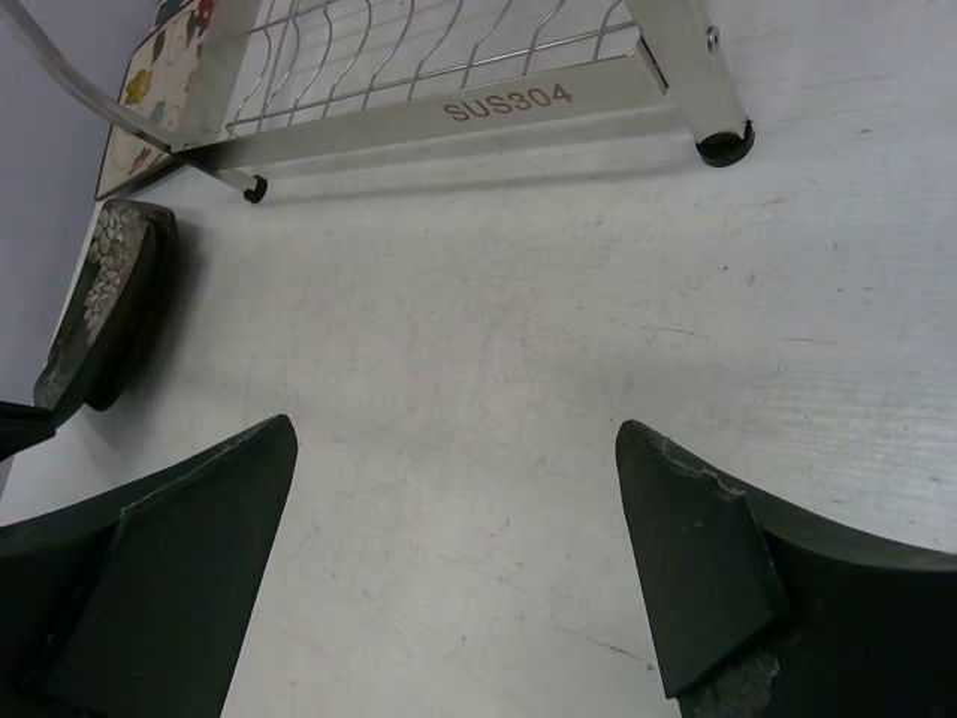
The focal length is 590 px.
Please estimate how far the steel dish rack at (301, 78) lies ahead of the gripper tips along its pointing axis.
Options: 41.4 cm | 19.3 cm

41.4 cm

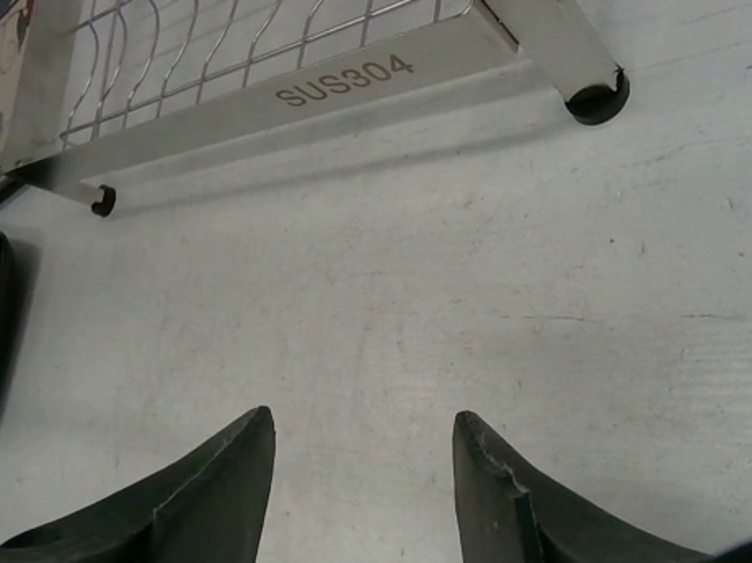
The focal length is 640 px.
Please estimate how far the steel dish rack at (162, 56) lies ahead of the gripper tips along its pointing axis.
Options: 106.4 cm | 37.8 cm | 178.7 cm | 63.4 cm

37.8 cm

